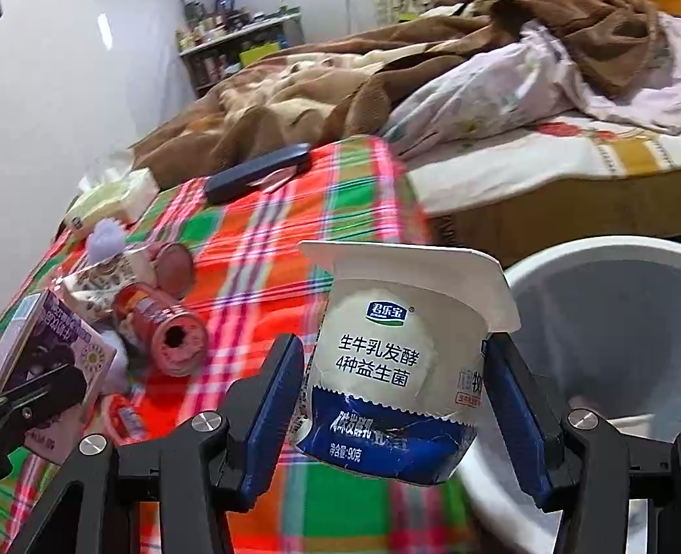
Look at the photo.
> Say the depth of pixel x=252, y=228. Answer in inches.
16.2 inches
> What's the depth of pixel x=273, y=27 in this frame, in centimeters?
210.9 centimeters
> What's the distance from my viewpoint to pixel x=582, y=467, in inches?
2.3 inches
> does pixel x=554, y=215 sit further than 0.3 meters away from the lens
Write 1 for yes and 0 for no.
1
